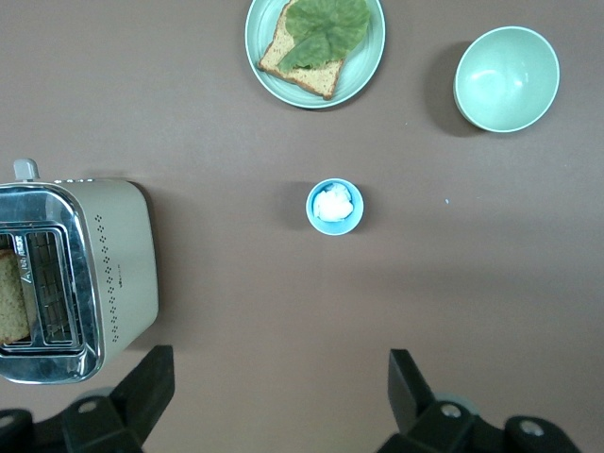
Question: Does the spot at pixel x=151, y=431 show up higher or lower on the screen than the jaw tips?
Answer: lower

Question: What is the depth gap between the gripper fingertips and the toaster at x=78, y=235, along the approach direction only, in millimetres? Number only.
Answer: 259

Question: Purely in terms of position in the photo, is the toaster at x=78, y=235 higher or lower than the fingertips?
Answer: higher

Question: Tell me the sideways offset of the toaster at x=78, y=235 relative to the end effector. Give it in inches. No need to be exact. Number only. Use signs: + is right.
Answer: -10

